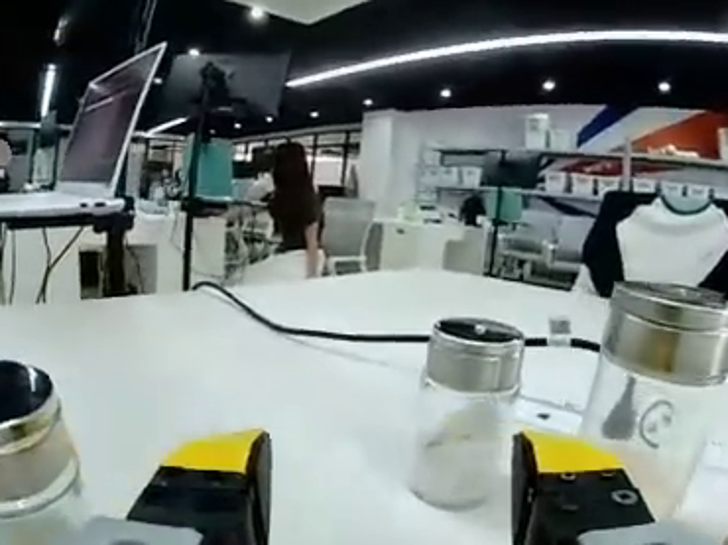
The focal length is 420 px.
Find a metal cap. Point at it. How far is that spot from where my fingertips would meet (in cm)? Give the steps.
Where the fingertips would meet: pixel (427, 418), depth ~ 12.8 cm
Metal cap: pixel (477, 353), depth ~ 16.8 cm
Ahead = object depth - fingertip depth = 16.8 - 12.8 = 4.0 cm
Right of the fingertips ~ 2.4 cm
Down from the fingertips ~ -1.2 cm
Straight-line distance = sqrt(ahead**2 + right**2 + down**2) = sqrt(4.0**2 + 2.4**2 + (-1.2)**2) = 4.8 cm
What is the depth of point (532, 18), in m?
3.41
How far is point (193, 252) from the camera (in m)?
1.87
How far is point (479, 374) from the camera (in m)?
0.17
